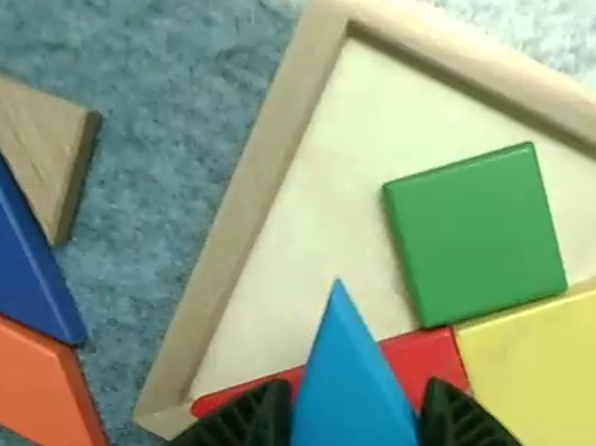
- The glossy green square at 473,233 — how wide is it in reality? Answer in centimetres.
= 3.5
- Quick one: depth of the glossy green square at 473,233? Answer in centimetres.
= 14.2
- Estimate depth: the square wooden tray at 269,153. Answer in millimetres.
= 145
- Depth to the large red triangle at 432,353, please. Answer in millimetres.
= 149
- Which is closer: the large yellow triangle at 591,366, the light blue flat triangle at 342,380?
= light blue flat triangle
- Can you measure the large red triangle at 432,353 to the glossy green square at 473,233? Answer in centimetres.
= 2.9
